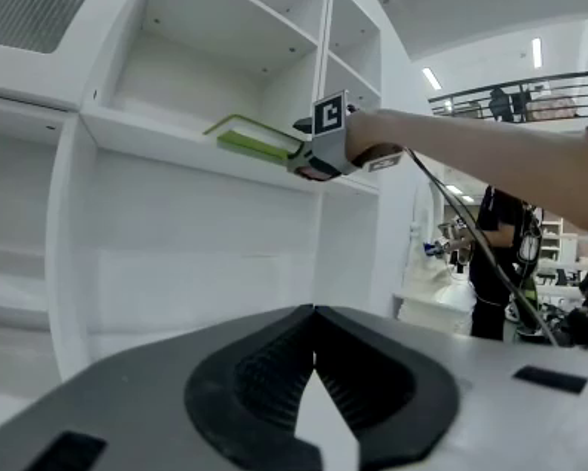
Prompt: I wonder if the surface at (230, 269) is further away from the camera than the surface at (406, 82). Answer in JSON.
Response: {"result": false}

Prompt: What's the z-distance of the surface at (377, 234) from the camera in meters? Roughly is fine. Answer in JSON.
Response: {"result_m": 0.7}

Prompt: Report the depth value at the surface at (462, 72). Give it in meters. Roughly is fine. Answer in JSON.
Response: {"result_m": 3.5}

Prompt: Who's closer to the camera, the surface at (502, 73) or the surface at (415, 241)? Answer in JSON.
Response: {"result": "surface at (415, 241)"}

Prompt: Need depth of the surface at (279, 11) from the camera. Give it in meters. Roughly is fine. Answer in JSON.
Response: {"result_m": 0.5}

